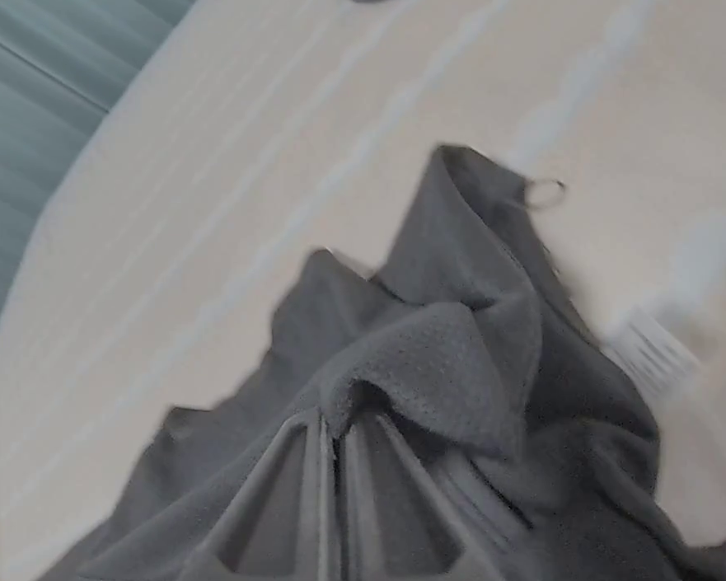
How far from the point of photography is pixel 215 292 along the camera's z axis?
0.257 metres

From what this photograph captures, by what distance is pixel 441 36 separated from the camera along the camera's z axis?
205mm

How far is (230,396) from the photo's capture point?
197 millimetres

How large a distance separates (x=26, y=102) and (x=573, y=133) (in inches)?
70.55

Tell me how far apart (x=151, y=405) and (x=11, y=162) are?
1756 mm

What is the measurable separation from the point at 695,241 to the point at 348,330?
117 mm

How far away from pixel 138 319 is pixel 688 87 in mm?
370

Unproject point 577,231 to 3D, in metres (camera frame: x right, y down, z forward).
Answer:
(0.070, -0.017, 0.132)

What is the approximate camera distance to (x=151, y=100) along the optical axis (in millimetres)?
675

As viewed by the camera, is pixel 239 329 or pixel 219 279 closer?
pixel 239 329

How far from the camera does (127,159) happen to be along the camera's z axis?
23.46 inches

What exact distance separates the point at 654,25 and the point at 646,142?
0.054 metres

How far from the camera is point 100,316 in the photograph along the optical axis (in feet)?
1.284

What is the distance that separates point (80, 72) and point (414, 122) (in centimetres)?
159.0

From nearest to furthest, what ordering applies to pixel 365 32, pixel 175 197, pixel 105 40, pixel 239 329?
pixel 239 329 < pixel 365 32 < pixel 175 197 < pixel 105 40

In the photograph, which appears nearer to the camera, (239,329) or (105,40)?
(239,329)

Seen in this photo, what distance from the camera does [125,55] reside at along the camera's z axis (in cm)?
121.8

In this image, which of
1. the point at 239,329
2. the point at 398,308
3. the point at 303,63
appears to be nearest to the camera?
the point at 398,308

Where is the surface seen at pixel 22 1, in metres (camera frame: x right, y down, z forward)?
(-1.143, -0.905, 0.937)

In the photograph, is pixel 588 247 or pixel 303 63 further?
pixel 303 63

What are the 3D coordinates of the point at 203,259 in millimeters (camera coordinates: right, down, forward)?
(-110, -19, 285)

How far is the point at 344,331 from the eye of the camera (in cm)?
16.1

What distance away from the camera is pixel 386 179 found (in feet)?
0.643
